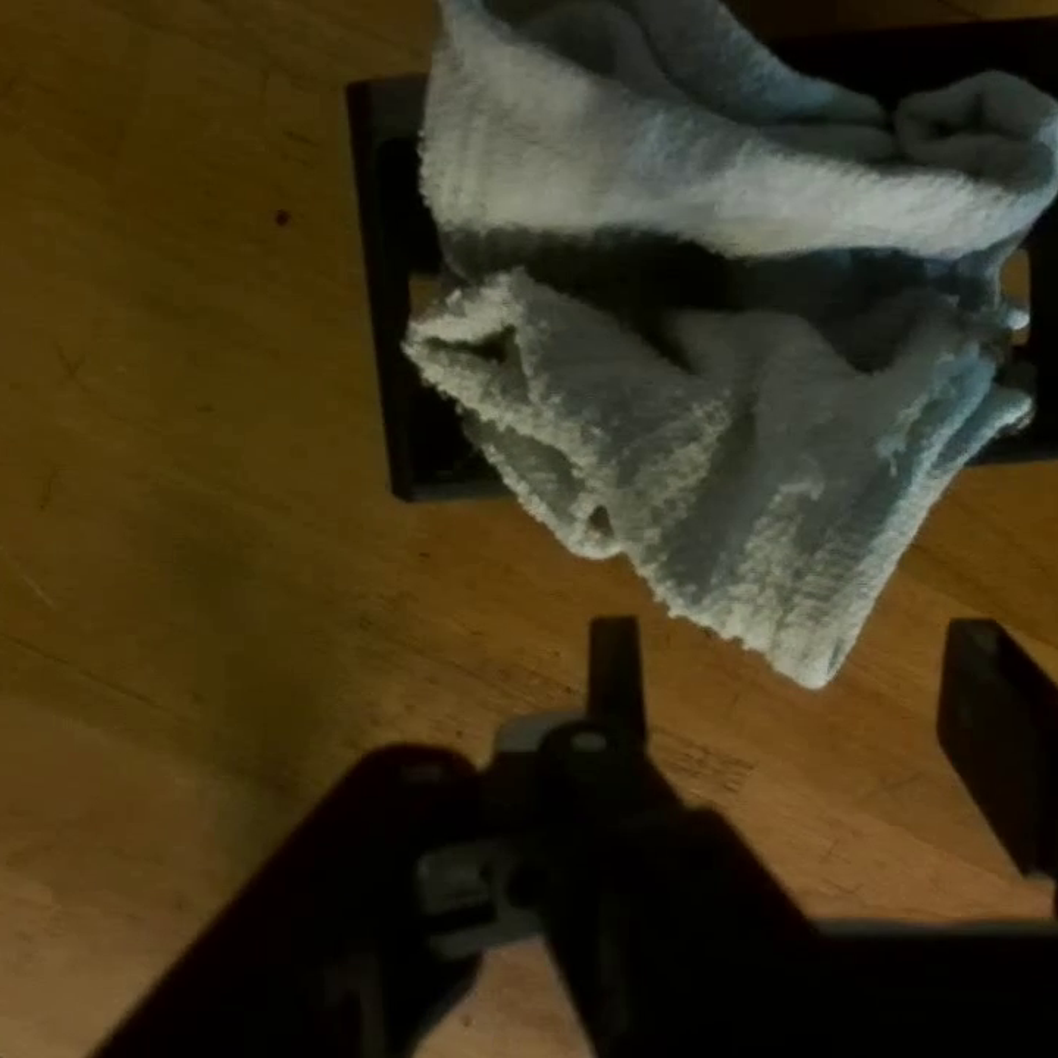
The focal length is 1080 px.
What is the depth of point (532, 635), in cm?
35.4
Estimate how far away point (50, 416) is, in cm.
34.8
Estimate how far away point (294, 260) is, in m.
0.336
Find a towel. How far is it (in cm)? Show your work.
Position in the image: (710, 340)
Endpoints: (445, 294), (995, 380)
Size in the image = √((995 − 445)² + (380 − 294)²) = 557 px
True size ≈ 9.8 cm
Distance from the camera = focal length × true size / size in the image = 1080 × 9.8 / 557 = 19.0 cm
